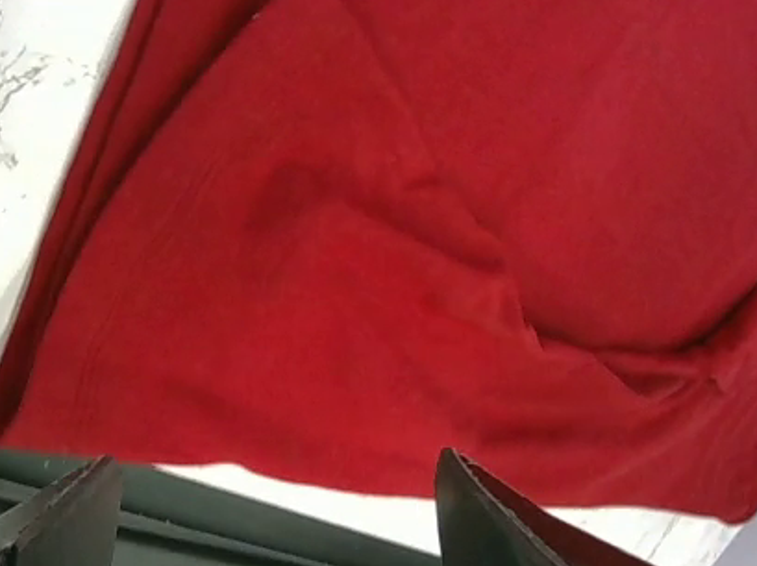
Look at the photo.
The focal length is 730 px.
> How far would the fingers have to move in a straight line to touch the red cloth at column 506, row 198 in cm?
20.4 cm.
